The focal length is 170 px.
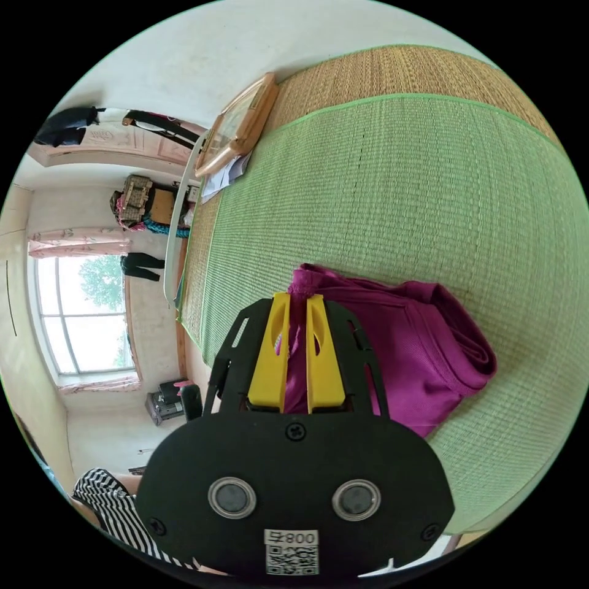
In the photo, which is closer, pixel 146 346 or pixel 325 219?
pixel 325 219

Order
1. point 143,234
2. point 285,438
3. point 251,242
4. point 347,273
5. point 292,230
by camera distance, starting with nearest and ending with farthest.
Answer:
point 285,438, point 347,273, point 292,230, point 251,242, point 143,234

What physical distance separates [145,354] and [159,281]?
1515 millimetres

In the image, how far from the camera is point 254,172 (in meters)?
0.364

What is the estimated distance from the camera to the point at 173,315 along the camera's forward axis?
2.786 m

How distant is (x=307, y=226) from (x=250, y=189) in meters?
0.234

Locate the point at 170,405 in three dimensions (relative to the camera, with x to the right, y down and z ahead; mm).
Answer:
(-2590, 2235, 2647)

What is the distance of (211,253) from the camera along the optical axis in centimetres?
51.8

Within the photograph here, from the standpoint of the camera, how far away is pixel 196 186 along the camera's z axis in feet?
5.275

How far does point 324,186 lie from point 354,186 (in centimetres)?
5.4

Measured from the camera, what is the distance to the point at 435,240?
146mm

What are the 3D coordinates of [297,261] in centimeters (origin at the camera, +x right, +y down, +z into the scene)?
(0.9, -6.3, 28.1)

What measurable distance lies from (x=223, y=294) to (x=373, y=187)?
1.416ft

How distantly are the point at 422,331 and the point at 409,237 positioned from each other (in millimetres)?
111

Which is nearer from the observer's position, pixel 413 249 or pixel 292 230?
pixel 413 249

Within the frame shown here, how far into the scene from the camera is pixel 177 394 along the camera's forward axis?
2726mm

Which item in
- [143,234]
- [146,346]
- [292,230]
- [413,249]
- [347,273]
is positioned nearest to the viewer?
[413,249]

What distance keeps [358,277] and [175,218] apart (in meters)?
0.851

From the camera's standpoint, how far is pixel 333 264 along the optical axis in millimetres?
237

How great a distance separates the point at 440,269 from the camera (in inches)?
5.71

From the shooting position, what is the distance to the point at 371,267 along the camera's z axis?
201 millimetres

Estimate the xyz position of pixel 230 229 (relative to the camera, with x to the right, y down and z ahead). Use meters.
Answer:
(-0.174, -0.194, 0.437)

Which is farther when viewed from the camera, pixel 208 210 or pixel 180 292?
pixel 180 292
